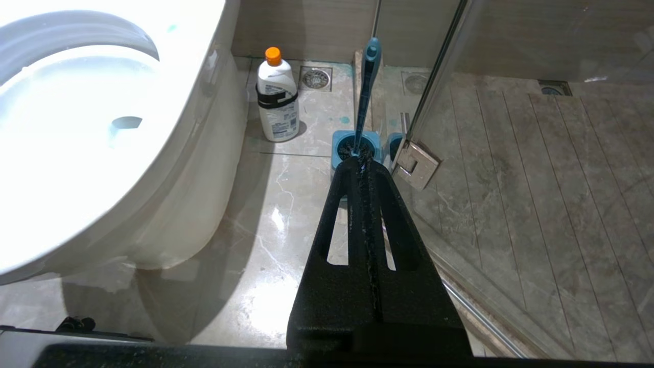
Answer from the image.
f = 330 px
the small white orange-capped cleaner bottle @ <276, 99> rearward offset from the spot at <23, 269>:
15 inches
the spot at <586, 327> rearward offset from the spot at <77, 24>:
4 inches
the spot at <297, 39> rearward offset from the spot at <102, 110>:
12 inches
